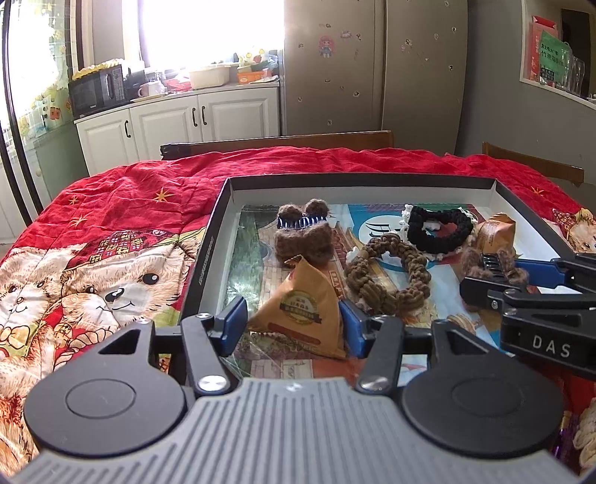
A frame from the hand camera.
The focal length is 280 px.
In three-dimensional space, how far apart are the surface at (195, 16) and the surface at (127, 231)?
1.965 m

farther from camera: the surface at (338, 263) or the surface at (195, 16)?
the surface at (195, 16)

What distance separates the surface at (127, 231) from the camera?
0.256 m

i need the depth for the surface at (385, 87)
1.069 m

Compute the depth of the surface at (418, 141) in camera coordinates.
1.221 m

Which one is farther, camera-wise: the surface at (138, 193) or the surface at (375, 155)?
the surface at (375, 155)

